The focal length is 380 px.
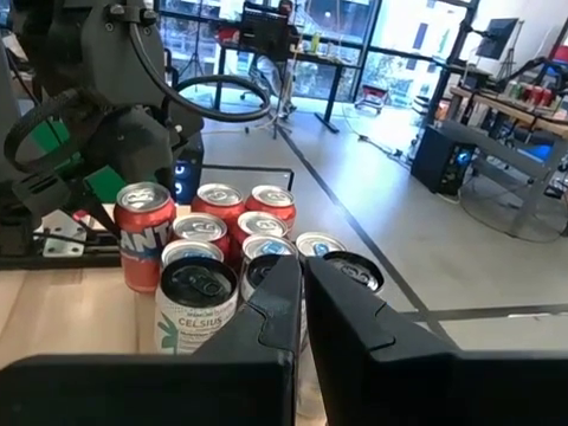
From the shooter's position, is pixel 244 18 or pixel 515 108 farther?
pixel 244 18

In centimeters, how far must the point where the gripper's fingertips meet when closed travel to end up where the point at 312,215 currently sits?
251.7

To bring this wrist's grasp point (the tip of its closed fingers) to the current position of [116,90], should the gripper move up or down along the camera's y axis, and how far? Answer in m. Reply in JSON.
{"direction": "up", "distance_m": 0.100}

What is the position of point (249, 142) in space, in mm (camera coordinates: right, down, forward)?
(-339, -679, 3703)

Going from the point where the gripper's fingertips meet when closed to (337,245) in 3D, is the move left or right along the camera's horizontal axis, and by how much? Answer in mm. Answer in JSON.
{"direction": "right", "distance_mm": 45}

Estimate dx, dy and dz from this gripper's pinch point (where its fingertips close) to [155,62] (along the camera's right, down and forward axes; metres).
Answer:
(-0.099, -0.124, 0.159)

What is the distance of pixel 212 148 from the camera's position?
338.0 centimetres

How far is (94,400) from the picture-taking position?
3.4 cm

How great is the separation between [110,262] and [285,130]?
12.535ft

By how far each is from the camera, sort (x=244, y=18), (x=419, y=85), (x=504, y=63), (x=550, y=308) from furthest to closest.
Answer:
(x=419, y=85), (x=244, y=18), (x=504, y=63), (x=550, y=308)

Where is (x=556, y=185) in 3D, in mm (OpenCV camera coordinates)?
(2238, -229, 3193)

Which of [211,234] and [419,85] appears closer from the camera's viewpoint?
[211,234]

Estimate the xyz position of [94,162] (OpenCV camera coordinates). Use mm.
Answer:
(-171, -45, 341)

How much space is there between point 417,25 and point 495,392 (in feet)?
17.167

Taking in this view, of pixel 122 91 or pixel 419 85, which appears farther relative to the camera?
pixel 419 85

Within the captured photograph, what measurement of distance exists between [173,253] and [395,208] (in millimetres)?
2819

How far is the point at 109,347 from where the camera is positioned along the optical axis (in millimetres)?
439

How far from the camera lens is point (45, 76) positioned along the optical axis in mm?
298

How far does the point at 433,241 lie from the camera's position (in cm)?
260.1

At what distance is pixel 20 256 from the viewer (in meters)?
0.514

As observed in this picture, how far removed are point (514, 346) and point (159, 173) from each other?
6.502 feet

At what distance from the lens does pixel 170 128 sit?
37.8cm

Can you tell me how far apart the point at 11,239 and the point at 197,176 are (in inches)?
56.70

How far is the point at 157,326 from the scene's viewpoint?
263 mm

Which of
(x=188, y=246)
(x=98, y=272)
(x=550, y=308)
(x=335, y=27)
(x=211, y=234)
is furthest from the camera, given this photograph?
(x=335, y=27)

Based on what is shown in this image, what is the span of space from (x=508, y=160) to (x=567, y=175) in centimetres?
65.3

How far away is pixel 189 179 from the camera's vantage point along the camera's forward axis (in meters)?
1.878
